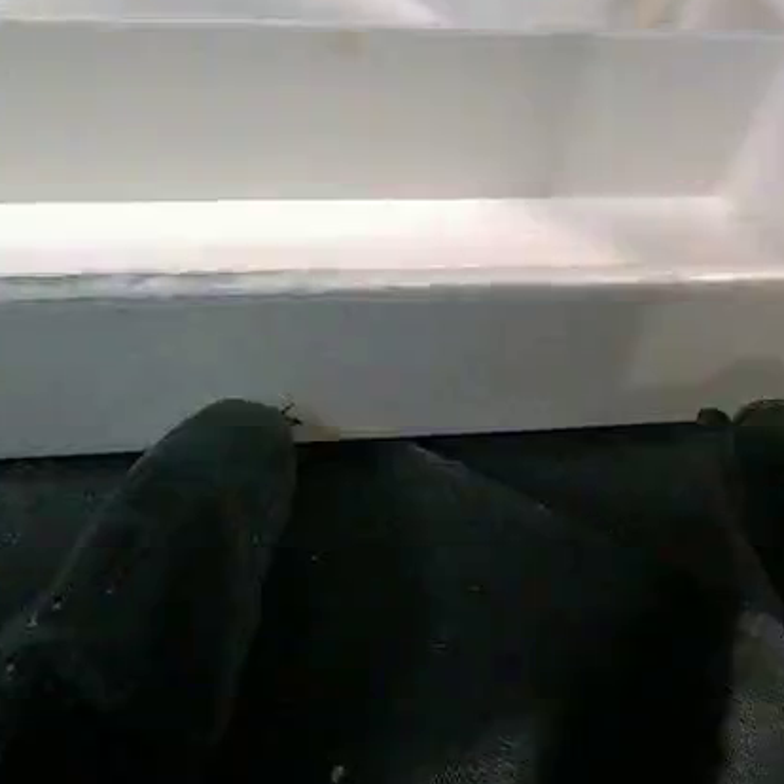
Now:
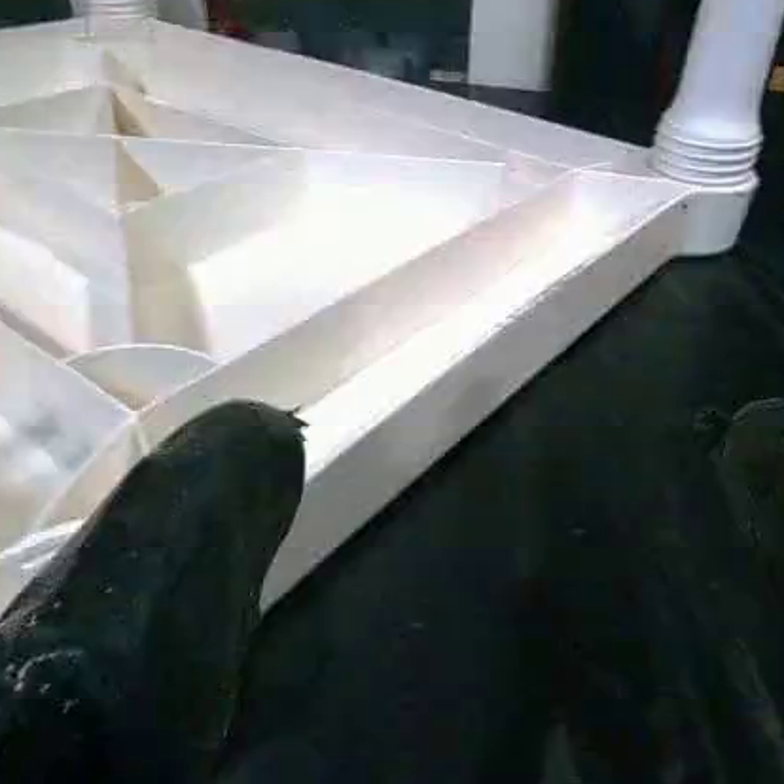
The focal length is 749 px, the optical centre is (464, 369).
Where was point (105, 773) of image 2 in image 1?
on the gripper
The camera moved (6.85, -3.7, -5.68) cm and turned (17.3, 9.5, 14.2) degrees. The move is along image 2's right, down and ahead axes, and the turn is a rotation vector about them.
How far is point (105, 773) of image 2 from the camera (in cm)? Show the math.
Match in image 1: it moves with the camera, so can't triangulate
Depth ~ 5.8 cm
